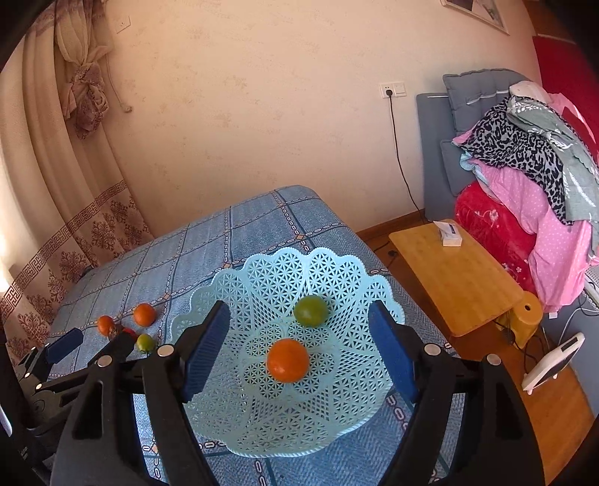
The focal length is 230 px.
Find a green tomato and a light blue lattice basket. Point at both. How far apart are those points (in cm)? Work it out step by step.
Green tomato: at (310, 310), depth: about 21.7 cm
Light blue lattice basket: at (337, 419), depth: about 12.7 cm
Gap across the image: about 6.2 cm
Depth gap = 21.7 - 12.7 = 9.0 cm
Distance = sqrt(gap across the image^2 + depth gap^2) = sqrt(6.2^2 + 9.0^2) = 10.9 cm
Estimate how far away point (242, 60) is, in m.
0.809
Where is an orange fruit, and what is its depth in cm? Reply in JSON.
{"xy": [287, 360], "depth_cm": 17.5}
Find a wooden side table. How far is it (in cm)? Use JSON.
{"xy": [457, 277], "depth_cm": 70.3}
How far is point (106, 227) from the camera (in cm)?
70.2
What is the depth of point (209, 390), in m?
0.168
